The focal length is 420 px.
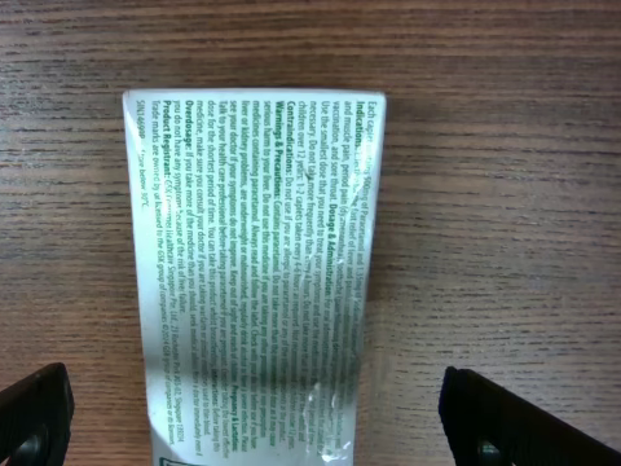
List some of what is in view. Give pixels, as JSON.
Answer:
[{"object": "white pack", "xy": [243, 259]}]

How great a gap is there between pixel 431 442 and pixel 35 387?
11.6cm

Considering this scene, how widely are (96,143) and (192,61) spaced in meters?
0.03

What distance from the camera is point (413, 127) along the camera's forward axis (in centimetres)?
11.1

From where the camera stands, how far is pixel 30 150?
0.10m

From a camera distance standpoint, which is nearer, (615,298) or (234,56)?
(234,56)

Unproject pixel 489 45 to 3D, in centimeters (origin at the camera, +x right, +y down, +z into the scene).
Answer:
(4.3, -4.6, 10.7)

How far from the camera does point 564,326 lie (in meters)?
0.13

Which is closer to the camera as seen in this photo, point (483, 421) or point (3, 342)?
point (483, 421)

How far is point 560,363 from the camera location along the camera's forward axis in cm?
13.2

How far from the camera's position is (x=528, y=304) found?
0.13 metres

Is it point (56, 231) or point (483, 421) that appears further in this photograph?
point (56, 231)

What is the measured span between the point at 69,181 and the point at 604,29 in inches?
5.53

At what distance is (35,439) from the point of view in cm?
7.5

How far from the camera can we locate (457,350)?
0.423 ft

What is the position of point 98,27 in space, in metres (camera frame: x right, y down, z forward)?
(-0.052, -0.051, 0.098)

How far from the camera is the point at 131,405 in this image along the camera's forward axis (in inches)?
5.00
